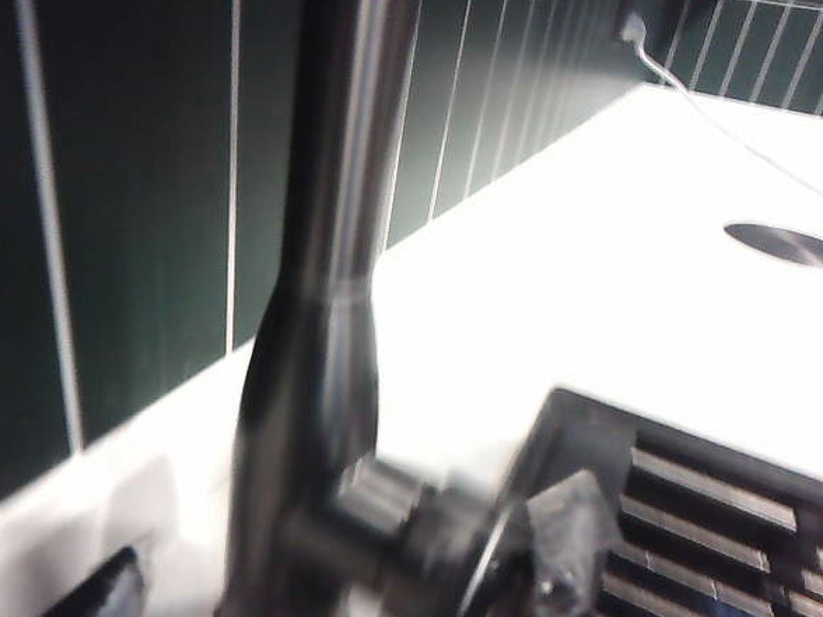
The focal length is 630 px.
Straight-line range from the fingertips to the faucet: 74 mm.
